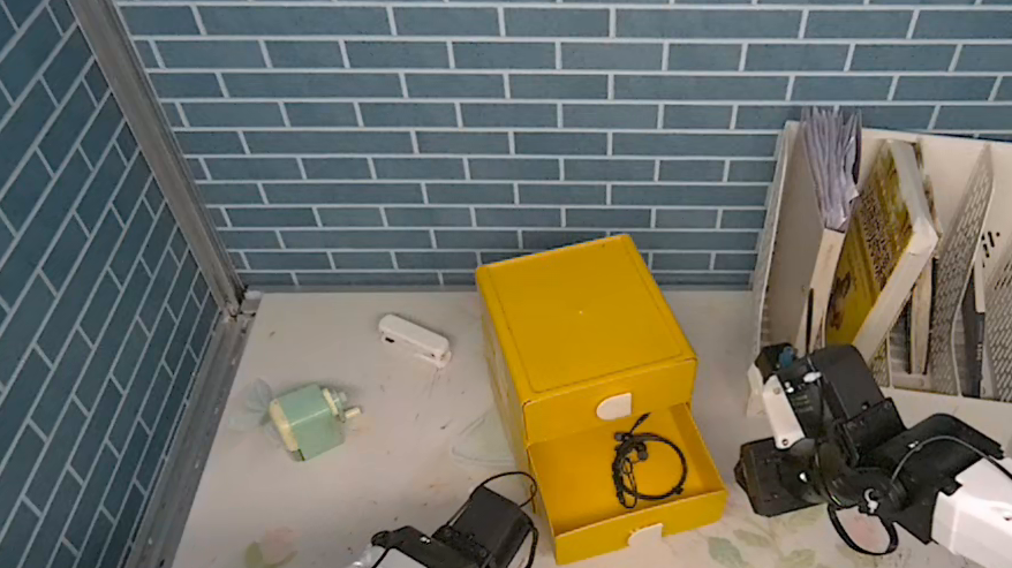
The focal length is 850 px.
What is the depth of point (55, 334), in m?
0.878
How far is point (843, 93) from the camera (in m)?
1.028
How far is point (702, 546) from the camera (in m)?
0.978
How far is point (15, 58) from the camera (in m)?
0.813
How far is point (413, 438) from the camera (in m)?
1.076
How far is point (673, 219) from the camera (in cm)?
117.8
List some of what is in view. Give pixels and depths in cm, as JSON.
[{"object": "white stapler", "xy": [431, 346], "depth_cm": 113.3}, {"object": "green manual pencil sharpener", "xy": [310, 422], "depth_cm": 100.2}]
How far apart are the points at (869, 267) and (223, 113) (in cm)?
81.4
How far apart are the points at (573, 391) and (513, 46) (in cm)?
42.4
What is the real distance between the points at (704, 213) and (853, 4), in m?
0.325
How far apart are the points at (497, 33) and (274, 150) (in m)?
0.338
